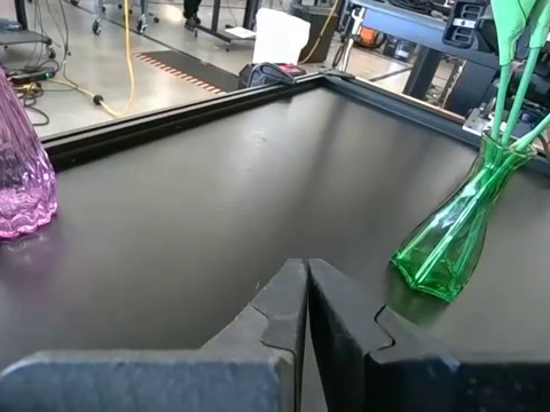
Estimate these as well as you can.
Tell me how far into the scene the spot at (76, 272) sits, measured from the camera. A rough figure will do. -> 24 centimetres.
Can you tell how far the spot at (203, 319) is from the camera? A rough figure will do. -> 23 centimetres.
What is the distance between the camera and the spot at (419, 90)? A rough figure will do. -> 225 centimetres.
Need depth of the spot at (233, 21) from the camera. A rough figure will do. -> 463 centimetres.
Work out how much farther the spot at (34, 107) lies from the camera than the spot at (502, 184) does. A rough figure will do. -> 192 centimetres.
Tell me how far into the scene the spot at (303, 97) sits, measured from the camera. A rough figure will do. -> 64 centimetres.
